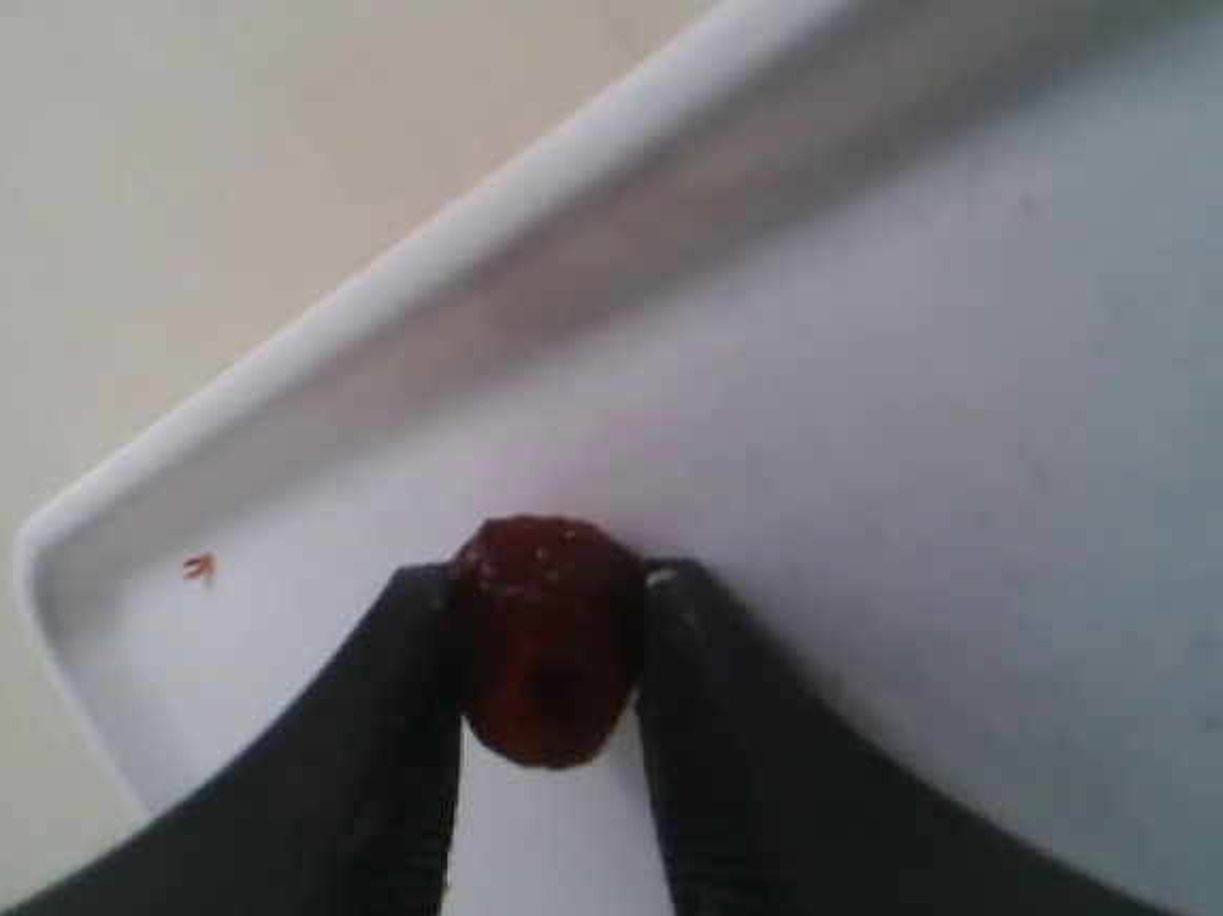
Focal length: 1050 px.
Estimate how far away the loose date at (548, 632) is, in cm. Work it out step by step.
Actual span ≈ 2.7 cm
Edge pixels: (548, 516), (548, 770)
Span in pixels = 770 - 516 = 254 px
Depth = focal length * actual span / span in pixels = 1050 * 2.7 / 254 = 11.2 cm
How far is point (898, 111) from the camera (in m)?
0.09
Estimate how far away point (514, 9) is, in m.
0.11
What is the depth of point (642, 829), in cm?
14.0
